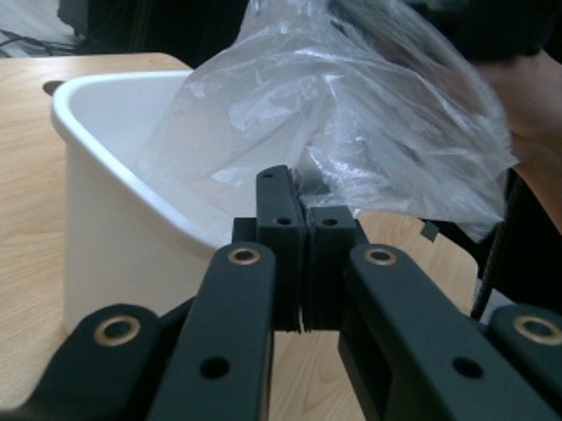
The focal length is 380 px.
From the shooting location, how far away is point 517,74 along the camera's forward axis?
210 mm

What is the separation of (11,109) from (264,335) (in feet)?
1.44

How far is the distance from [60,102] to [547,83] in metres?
0.25

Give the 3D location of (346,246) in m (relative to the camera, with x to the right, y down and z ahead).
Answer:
(0.015, 0.008, 0.087)

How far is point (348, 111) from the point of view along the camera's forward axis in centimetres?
11.6

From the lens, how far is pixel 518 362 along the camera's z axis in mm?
55

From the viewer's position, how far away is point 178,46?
1.54 meters

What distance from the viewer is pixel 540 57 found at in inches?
8.30

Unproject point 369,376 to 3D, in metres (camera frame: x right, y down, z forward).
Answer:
(0.017, 0.031, 0.072)

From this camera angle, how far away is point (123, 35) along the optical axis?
5.226 feet

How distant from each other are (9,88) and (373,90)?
442mm

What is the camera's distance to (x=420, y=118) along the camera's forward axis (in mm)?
120

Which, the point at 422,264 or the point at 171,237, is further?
the point at 422,264

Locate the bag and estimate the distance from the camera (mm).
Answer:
(353, 114), 116 mm

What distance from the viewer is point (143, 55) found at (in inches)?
23.99

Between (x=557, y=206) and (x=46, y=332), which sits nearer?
(x=46, y=332)

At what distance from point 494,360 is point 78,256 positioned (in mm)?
179

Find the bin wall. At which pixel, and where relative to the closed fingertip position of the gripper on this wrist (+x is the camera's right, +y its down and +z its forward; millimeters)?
(108,255), offset (-75, 24, 53)

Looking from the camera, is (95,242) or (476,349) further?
(95,242)
